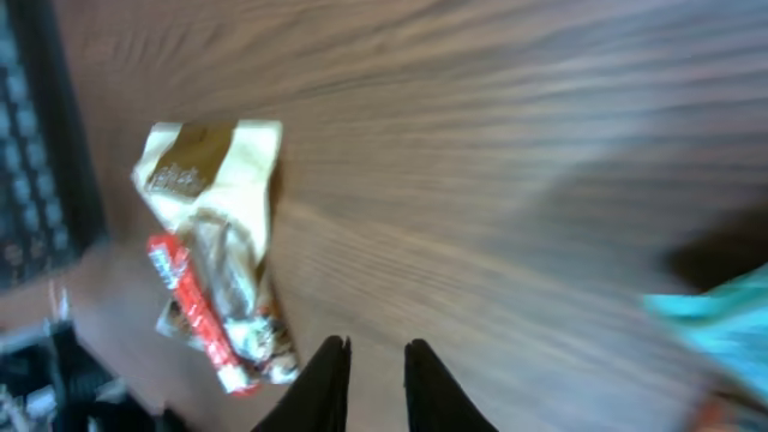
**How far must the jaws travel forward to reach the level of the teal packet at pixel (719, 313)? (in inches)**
Estimated 1.1 in.

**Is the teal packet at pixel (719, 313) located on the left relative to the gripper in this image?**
No.

